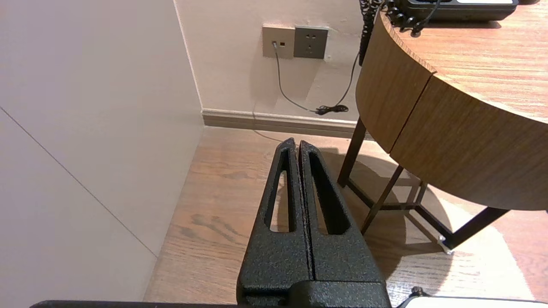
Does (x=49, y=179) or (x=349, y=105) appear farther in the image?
(x=349, y=105)

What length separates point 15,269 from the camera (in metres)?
0.30

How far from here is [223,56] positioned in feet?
3.25

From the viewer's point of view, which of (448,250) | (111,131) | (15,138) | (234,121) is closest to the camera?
(15,138)

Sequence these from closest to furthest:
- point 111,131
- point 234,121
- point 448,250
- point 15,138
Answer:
point 15,138 → point 111,131 → point 448,250 → point 234,121

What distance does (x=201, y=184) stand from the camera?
102.2 cm

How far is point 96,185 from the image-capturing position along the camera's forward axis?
0.42 meters

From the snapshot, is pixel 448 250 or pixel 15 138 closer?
pixel 15 138

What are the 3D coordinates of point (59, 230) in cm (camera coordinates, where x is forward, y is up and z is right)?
(35.8, -9.5, -27.9)

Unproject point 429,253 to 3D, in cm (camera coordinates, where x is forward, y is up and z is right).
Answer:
(84.9, -29.4, 47.5)

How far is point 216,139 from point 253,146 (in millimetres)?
163

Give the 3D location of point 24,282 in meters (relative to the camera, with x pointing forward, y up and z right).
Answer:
(0.319, -0.143, -0.287)

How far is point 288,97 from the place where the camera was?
1099mm

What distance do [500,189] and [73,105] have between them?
0.56 metres

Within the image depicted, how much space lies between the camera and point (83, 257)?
16.49 inches

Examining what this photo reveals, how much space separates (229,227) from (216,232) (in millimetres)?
40

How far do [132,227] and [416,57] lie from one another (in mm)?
576

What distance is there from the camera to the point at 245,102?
1.14 m

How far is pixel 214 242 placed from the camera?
88.2 centimetres

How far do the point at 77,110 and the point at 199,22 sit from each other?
666mm

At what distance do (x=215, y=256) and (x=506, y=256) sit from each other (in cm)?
88.7

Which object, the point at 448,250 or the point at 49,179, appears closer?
the point at 49,179

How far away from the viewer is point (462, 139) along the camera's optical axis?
13.51 inches
